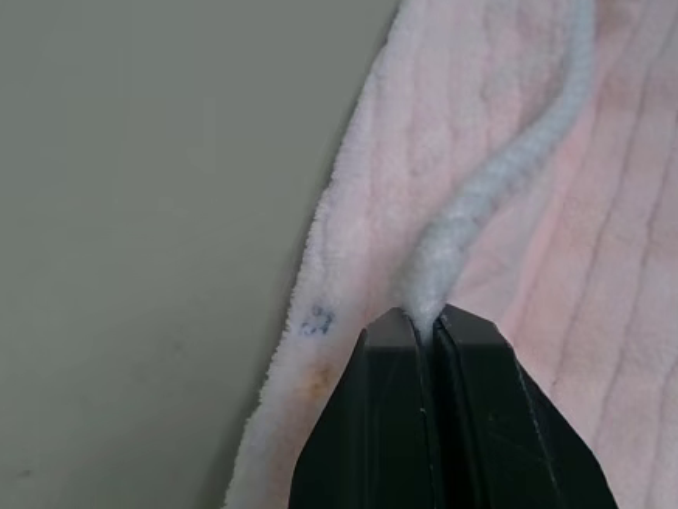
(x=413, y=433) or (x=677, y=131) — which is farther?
(x=677, y=131)

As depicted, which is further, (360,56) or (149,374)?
(360,56)

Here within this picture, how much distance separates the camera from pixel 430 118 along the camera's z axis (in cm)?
19.5

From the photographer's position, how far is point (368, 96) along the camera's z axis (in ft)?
0.684

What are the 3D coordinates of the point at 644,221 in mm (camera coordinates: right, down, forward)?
(84, -9, 164)

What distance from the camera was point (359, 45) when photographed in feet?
0.805

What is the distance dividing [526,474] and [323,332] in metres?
0.093

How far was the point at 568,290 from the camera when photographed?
153 millimetres

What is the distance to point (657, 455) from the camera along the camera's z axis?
0.427 ft

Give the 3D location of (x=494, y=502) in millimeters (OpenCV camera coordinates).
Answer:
(15, 24, 57)

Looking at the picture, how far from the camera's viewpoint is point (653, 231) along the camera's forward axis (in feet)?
0.531

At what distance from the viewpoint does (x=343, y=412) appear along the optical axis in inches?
2.66

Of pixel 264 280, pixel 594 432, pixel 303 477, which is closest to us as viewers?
pixel 303 477

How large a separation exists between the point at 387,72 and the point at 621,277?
0.108 meters

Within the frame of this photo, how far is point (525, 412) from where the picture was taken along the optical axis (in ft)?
0.217

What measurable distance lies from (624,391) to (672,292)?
0.103 ft

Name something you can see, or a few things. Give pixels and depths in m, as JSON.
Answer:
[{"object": "towel", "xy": [643, 211], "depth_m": 0.166}]

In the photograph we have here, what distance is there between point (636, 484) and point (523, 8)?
17.3 cm
